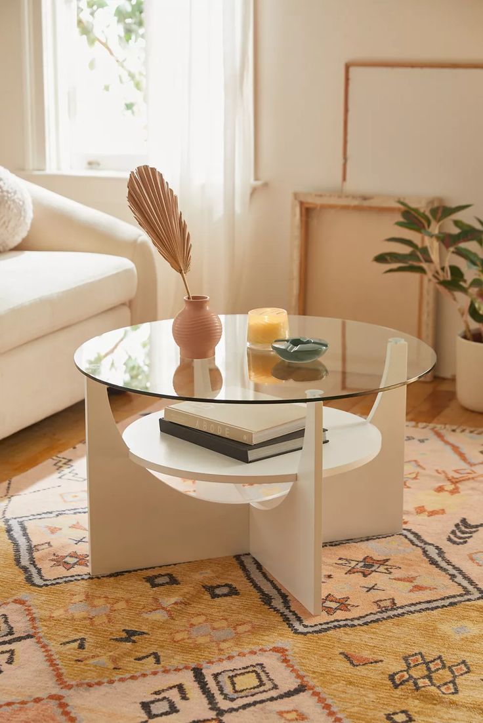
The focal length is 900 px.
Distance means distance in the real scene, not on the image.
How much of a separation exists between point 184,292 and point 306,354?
176 centimetres

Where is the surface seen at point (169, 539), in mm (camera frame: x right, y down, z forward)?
(-149, 369, 1862)

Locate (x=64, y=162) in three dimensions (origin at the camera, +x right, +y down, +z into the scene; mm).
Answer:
(-740, -835, 3760)

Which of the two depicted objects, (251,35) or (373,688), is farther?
(251,35)

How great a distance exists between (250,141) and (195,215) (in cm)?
36

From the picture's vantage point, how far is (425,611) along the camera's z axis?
5.49ft

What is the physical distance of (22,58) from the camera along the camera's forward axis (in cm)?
361

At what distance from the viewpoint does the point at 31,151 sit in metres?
3.69

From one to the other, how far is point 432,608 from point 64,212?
2020mm

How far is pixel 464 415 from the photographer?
9.59ft

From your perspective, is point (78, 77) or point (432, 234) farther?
point (78, 77)

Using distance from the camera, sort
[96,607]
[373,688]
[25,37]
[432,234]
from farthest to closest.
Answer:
[25,37]
[432,234]
[96,607]
[373,688]

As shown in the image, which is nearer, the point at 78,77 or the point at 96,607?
the point at 96,607

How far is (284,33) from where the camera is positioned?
3379 millimetres

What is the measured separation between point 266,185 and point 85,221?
797 mm

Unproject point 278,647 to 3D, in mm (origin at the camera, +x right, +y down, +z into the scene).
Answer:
(64, 492, 1541)

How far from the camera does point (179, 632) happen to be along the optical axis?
62.6 inches

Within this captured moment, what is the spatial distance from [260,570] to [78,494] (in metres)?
0.61

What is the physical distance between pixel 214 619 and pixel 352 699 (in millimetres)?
337

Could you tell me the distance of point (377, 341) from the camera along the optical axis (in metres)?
2.00

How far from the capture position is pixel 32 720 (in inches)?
52.7

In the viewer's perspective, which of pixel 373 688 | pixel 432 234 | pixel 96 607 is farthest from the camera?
pixel 432 234

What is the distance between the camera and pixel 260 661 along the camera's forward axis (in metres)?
1.50
